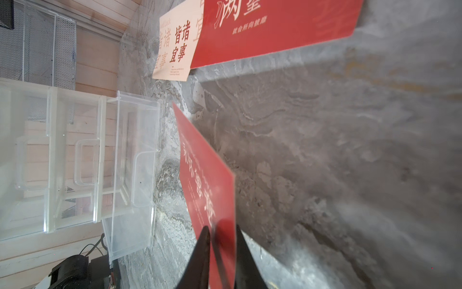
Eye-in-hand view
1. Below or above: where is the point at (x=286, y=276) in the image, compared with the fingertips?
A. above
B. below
B. below
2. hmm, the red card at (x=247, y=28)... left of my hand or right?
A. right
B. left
A. right
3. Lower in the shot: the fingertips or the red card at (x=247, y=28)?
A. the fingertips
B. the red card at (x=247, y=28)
A. the fingertips
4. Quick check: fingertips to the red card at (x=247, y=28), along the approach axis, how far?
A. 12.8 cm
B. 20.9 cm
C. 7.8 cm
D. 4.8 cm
C. 7.8 cm
